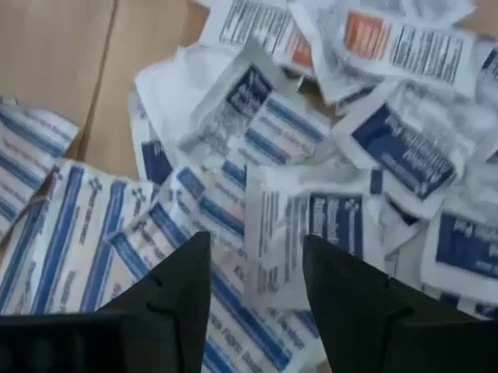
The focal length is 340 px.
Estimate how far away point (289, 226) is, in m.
0.130
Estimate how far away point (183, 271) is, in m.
0.077
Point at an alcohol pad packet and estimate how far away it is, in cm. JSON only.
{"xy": [306, 200], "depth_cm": 13.2}
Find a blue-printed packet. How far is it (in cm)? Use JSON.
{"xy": [491, 254], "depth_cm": 12.1}
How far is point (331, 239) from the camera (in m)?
0.125
